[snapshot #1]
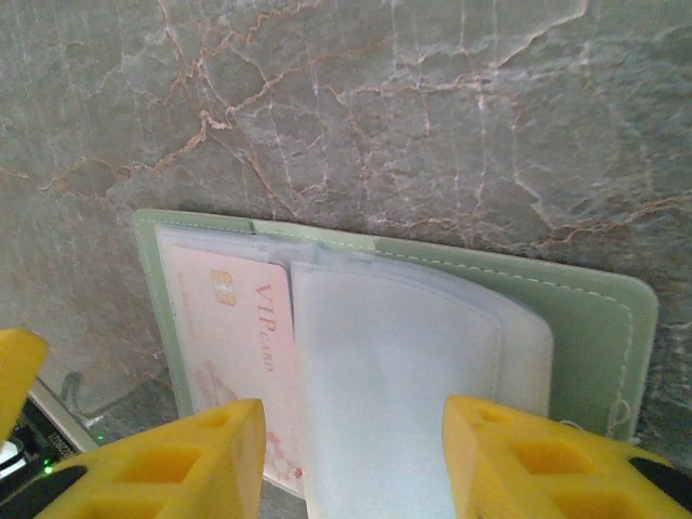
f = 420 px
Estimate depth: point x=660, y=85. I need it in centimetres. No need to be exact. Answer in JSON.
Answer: {"result_cm": 7}
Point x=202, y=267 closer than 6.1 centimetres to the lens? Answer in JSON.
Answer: {"result": false}
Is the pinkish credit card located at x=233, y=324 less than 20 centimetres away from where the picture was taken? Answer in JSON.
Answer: {"result": true}
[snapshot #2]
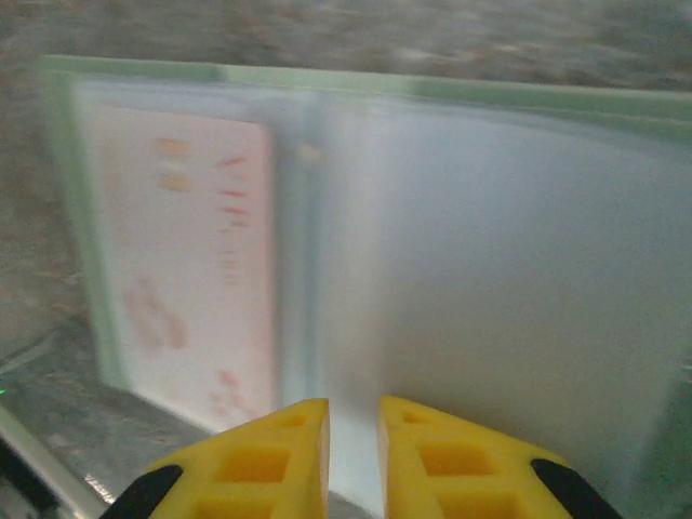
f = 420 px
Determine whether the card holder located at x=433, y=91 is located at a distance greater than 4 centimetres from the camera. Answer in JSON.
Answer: {"result": true}
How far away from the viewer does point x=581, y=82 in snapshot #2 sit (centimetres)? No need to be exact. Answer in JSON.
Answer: {"result_cm": 6}
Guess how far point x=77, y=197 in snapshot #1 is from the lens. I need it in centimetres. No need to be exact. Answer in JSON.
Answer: {"result_cm": 20}
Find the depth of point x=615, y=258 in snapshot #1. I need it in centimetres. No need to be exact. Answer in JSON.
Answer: {"result_cm": 8}
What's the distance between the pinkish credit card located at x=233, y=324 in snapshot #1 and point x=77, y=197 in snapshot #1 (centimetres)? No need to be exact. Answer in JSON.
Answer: {"result_cm": 12}
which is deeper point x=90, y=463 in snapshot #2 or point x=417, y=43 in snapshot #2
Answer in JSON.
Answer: {"result": "point x=90, y=463 in snapshot #2"}
